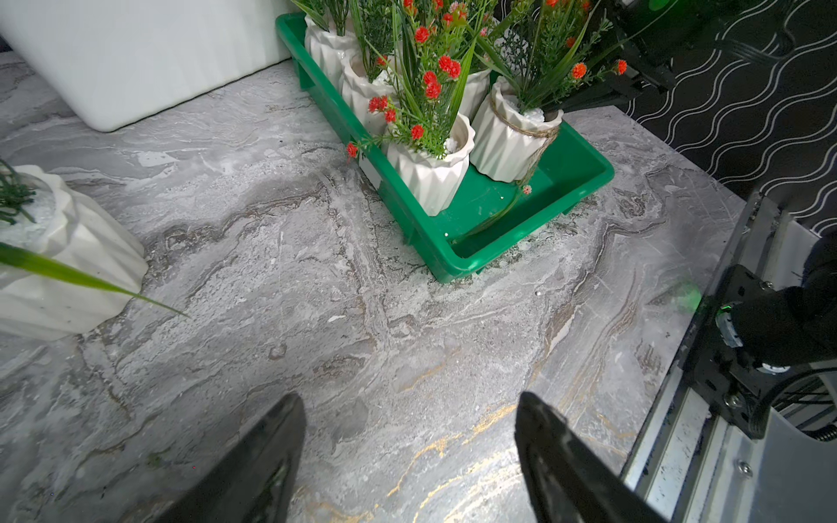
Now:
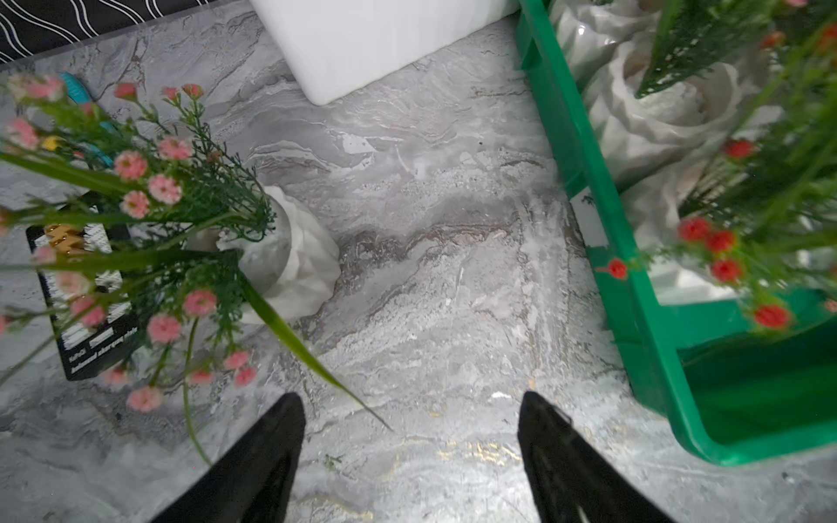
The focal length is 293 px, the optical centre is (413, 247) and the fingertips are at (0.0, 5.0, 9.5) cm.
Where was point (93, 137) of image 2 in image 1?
out of view
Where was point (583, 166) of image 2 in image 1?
[346, 126]
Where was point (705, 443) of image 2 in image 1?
[457, 261]
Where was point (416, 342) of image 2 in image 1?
[246, 303]
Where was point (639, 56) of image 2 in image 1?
[358, 56]
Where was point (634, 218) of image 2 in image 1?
[384, 148]
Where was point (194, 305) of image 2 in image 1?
out of view
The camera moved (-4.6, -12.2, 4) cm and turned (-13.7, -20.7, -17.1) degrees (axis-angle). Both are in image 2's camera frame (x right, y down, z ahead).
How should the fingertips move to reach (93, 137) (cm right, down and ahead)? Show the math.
Same point in image 1: out of view, so can't triangulate
Estimated depth ≈ 11.9 cm
Right of the camera ≈ -13.0 cm
Down from the camera ≈ -4.2 cm
Offset = (right, down, depth) − fingertips = (-13.0, -4.2, 11.9) − (0.0, 5.0, 9.5) = (-13.0, -9.2, 2.4) cm
If I closed now, would that point be between the fingertips? no
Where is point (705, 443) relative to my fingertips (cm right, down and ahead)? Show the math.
Same point in image 1: (457, 261)
Lens distortion: small
Without the rotation = (457, 261) rotated by (13.7, 20.7, 17.1) degrees = (581, 220)
Disparity in y = 220 − 443 = -223 px
Pixels from centre = 220 − 247 = -27 px
Depth = (focal length × move down − pixels from centre × move ahead) / disparity = (293 × (-12.2) − (-27) × 4) / (-223) = (-3574.6 − (-108)) / (-223) = -3466.6 / (-223) = 15.5 cm
Right of the camera ≈ 15.5 cm
Down from the camera ≈ 9.7 cm
Offset = (right, down, depth) − fingertips = (15.5, 9.7, 15.5) − (0.0, 5.0, 9.5) = (15.5, 4.7, 6.0) cm
If I closed now, would that point be between the fingertips? no
